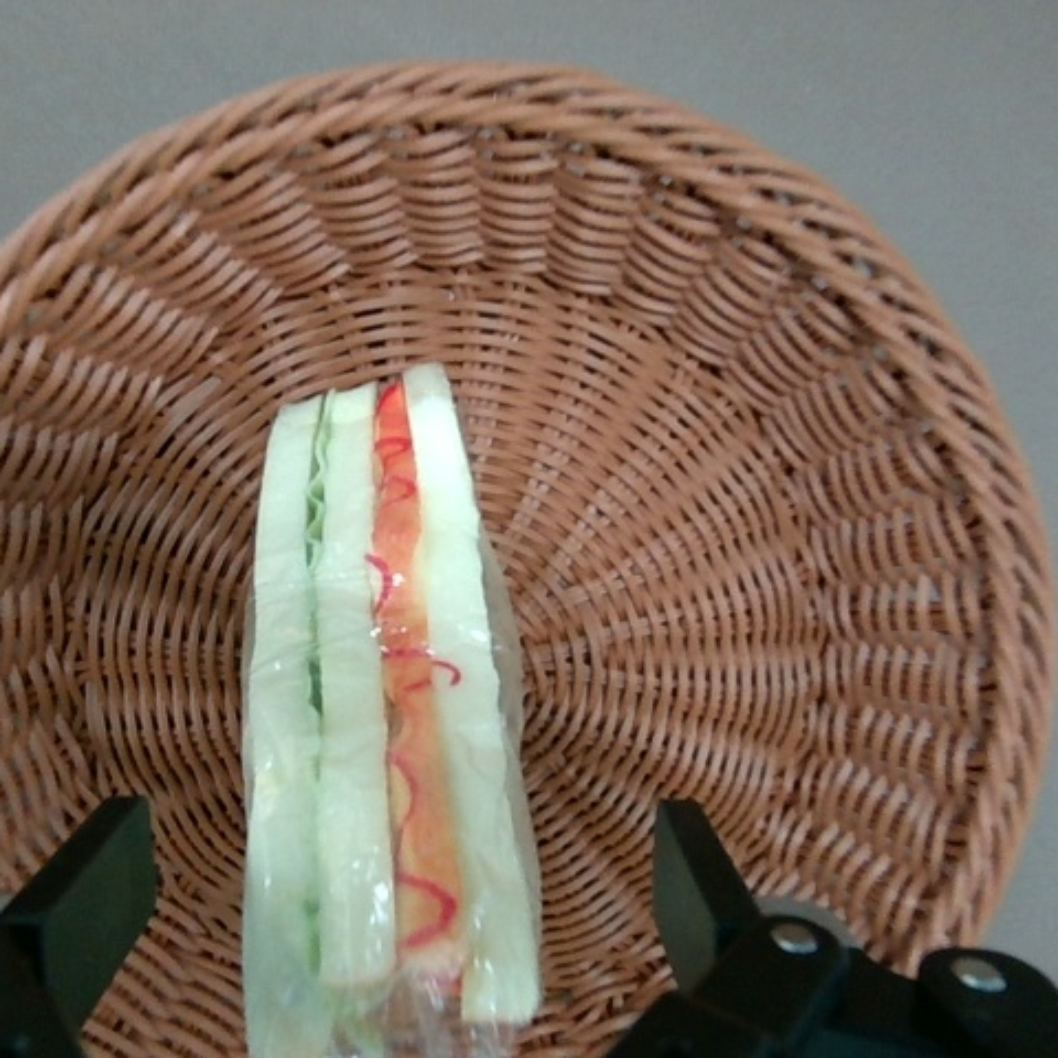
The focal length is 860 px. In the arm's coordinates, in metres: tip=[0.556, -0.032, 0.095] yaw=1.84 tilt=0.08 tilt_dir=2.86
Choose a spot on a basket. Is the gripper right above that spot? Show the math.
Basket: at (796, 554)
Spot straight below the gripper: (409, 814)
Gap right in the picture ≈ 0.110 m
Gap up in the picture ≈ 0.038 m
Picture right, in the arm's axes = (cos(yaw), sin(yaw)) = (cos(1.84), sin(1.84)) = (-0.266, 0.964)
Picture up, in the arm's axes = (-sin(yaw), cos(yaw)) = (-0.964, -0.266)
Move = gap right × picture right + gap up × picture up = 0.110 × (-0.266, 0.964) + 0.038 × (-0.964, -0.266) = (-0.066, 0.096) m
Goal = tip + move = (0.556, -0.032) + (-0.066, 0.096) = (0.490, 0.064) m
Length of the move = √((-0.066)² + 0.096²) = 0.116 m
Lined up (within 0.02 m)? 0.116 ≥ 0.02, so no
